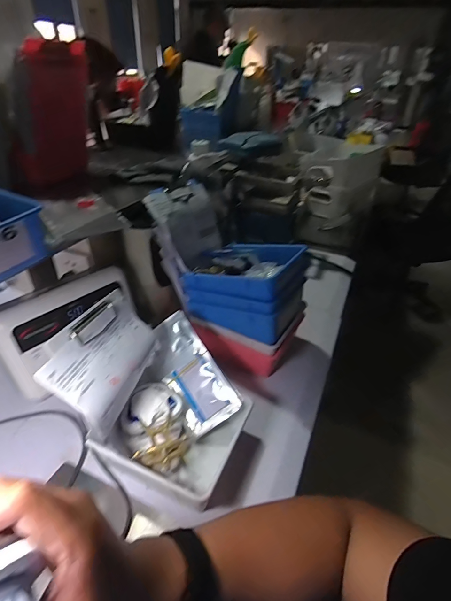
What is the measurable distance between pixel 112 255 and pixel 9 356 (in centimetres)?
24.6

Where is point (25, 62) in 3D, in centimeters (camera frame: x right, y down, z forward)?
(-31.0, -36.8, 51.6)

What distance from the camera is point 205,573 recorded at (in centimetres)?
28.7

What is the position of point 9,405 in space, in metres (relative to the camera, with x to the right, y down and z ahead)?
(-0.333, 0.162, 0.515)

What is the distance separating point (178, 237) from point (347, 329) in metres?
1.165

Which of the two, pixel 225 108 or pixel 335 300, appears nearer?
pixel 335 300

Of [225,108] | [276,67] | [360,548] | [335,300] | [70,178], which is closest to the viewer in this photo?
[360,548]

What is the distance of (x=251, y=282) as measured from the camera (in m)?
0.485

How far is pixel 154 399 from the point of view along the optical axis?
451mm

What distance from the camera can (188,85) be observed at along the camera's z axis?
124.5 cm

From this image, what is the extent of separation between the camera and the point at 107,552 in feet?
0.721

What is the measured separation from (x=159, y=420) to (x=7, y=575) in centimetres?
26.8

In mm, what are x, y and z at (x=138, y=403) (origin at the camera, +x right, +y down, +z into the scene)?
(-117, 138, 447)

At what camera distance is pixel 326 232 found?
40.39 inches

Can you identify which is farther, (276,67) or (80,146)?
(276,67)

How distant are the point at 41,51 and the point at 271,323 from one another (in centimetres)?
55.8

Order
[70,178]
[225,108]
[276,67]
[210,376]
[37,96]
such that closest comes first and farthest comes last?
[210,376]
[37,96]
[70,178]
[225,108]
[276,67]

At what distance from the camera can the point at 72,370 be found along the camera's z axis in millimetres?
366

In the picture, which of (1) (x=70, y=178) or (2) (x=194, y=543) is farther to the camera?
(1) (x=70, y=178)

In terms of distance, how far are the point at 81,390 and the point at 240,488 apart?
24.8cm

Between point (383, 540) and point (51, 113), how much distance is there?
76.1 centimetres

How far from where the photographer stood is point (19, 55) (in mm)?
510

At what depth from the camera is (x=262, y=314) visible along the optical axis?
0.506 metres
